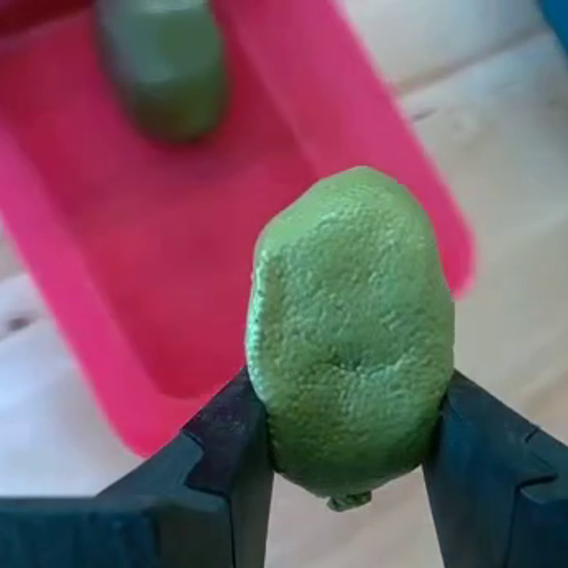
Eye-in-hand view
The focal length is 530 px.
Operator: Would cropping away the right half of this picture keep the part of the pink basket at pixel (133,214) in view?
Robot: Yes.
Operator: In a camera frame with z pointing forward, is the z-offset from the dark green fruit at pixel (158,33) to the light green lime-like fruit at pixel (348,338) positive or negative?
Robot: Negative.
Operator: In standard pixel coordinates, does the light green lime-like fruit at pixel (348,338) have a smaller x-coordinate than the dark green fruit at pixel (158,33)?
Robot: No.
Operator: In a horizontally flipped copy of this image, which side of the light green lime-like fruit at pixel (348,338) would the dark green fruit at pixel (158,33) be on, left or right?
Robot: Right.
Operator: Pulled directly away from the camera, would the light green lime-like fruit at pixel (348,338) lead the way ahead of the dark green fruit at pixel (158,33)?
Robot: No.
